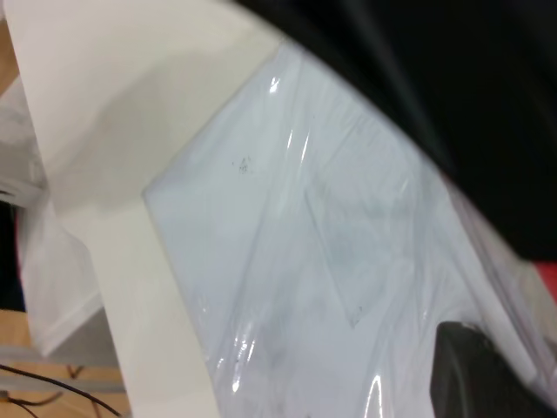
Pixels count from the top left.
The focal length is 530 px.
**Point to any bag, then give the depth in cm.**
<286, 261>, 30.8 centimeters

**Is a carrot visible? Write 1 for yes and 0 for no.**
0

